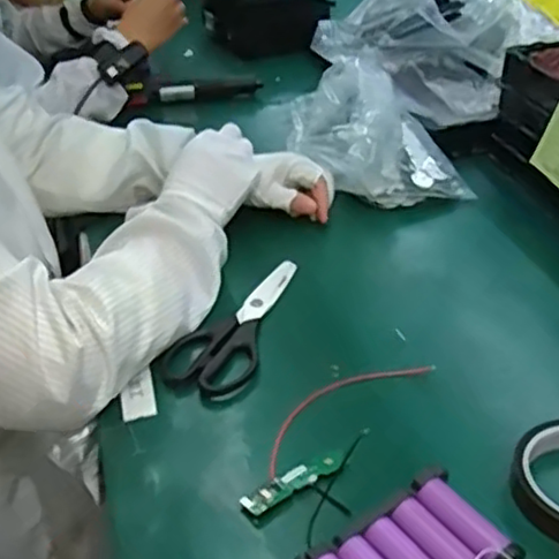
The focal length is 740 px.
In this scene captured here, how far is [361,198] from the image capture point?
2.688 ft

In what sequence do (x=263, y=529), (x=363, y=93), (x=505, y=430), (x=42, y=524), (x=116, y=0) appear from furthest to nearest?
(x=116, y=0) > (x=363, y=93) > (x=42, y=524) > (x=505, y=430) > (x=263, y=529)

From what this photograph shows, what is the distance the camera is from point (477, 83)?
103.6 cm

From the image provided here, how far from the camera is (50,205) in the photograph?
835 millimetres

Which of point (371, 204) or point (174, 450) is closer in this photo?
point (174, 450)

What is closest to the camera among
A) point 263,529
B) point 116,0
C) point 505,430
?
point 263,529

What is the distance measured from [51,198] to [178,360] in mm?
323

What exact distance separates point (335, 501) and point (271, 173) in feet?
1.28

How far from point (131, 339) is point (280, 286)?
0.593ft

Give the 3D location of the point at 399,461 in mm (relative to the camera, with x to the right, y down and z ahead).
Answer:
(83, 127, 517)

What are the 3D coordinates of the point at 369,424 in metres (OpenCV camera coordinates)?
(0.066, 0.108, 0.549)

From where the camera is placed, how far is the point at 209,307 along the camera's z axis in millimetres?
659

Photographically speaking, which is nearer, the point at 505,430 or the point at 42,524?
the point at 505,430

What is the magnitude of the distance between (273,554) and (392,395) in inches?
6.37

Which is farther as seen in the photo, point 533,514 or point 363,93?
point 363,93

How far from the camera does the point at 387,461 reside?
20.42 inches

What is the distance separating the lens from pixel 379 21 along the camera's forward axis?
111.5cm

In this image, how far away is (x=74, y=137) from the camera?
84.6cm

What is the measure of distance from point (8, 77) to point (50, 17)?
50.4 cm

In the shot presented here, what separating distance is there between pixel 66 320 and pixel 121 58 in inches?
23.69

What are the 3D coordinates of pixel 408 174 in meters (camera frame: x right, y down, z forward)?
(0.143, -0.117, 0.824)

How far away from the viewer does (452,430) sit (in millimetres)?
535

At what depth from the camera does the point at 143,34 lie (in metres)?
1.12
